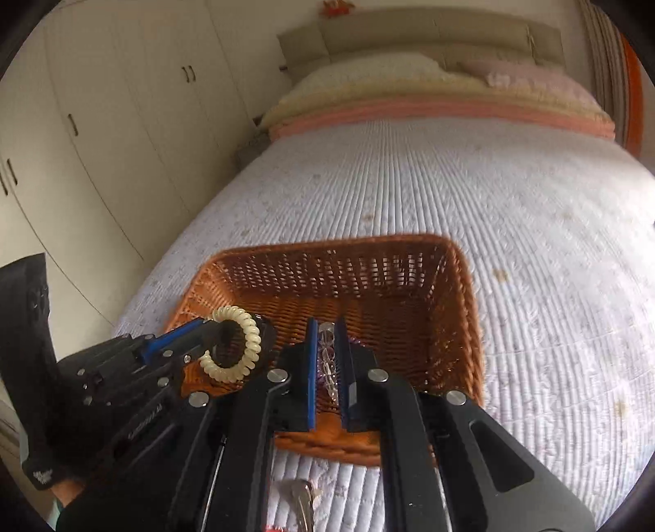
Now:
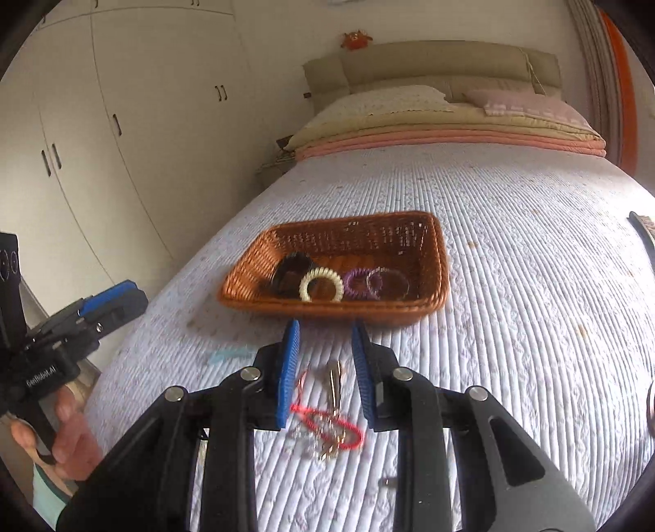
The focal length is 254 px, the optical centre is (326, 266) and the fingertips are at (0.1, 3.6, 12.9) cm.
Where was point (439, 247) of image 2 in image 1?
[467, 301]
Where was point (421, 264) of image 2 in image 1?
[433, 324]
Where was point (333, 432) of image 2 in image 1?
out of view
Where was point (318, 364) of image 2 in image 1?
[282, 478]
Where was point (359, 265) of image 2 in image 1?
[339, 318]
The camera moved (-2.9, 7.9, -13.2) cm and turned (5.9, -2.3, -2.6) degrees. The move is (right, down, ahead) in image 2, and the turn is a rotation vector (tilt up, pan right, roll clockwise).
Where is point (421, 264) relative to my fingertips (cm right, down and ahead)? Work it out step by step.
Match in image 1: (433, 324)
Lens distortion: small
With the camera's turn undone = (433, 324) rotated by (-5.9, 2.3, 2.6) degrees = (445, 359)
Shift in y = 359 - 264 = 95 px
Pixels from centre = 359 - 266 = 93 px
Depth = (focal length * move down - pixels from centre * move ahead) / shift = (254 * 7.9 - 93 * (-13.2)) / 95 = (2006.6 - (-1227.6)) / 95 = 3234.2 / 95 = 34.0 cm
Right of the camera ~ 13.5 cm
Down from the camera ~ -0.2 cm
From the fingertips = (right, down, depth) - fingertips = (13.5, -0.2, 34.0) - (0.1, 3.6, 12.9) = (13.4, -3.8, 21.1) cm
If I closed now, would that point be between the fingertips? no
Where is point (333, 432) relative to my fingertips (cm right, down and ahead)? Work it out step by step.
Match in image 1: out of view, so can't triangulate
Estimated depth ~ 20.1 cm
Right of the camera ~ 0.7 cm
Down from the camera ~ 15.6 cm
From the fingertips = (right, down, depth) - fingertips = (0.7, 15.6, 20.1) - (0.1, 3.6, 12.9) = (0.6, 12.0, 7.2) cm
If I closed now, would that point be between the fingertips? no
